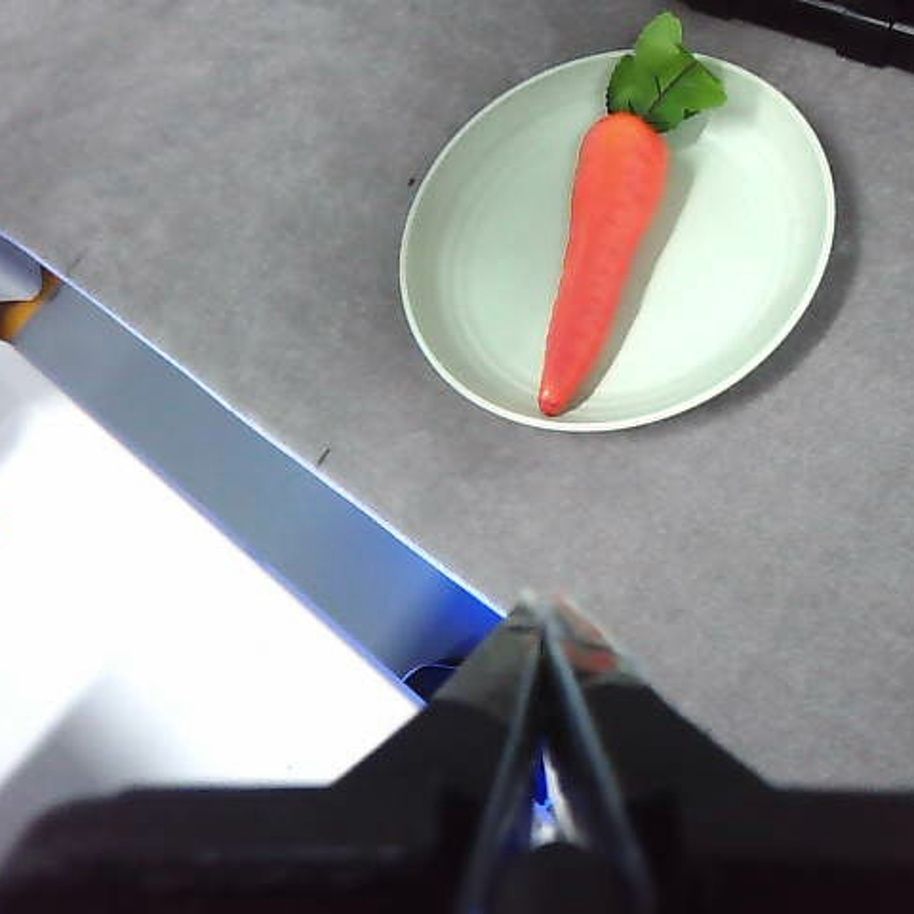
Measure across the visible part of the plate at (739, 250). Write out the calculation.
Actual size ≈ 20.0 cm
Edges: (403, 229), (829, 258)
Apparent size = √((829 - 403)² + (258 - 229)²) = 427 px
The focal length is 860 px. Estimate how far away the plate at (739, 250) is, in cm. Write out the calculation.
Distance = focal length · actual size / apparent size = 860 · 20.0 / 427 = 40.3 cm
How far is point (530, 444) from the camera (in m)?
0.397
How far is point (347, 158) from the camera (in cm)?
48.5
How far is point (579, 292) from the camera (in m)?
0.380
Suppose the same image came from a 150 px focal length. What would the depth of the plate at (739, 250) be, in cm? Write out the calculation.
Distance = focal length · actual size / apparent size = 150 · 20.0 / 427 = 7.0 cm
